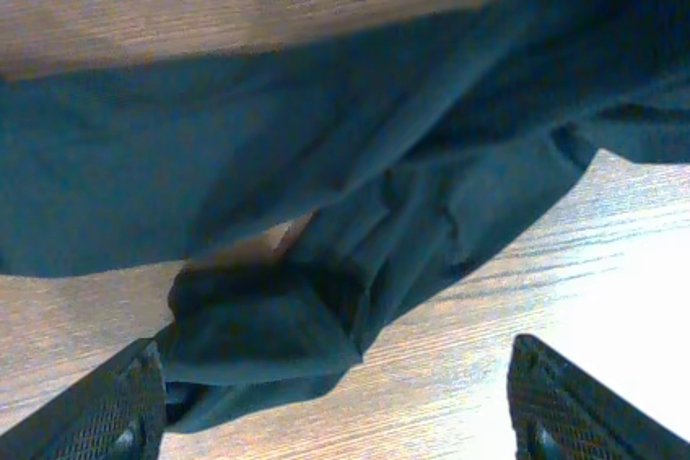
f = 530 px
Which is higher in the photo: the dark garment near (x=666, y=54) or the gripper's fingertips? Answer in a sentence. The dark garment near (x=666, y=54) is higher in the photo.
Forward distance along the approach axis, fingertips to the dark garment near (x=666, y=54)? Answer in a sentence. For the fingertips to be even with the dark garment near (x=666, y=54), the arm must advance 175 mm.
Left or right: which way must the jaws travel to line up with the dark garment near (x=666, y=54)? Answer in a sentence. To reach the dark garment near (x=666, y=54), the hand has to go right.
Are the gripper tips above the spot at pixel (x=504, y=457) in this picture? Yes.
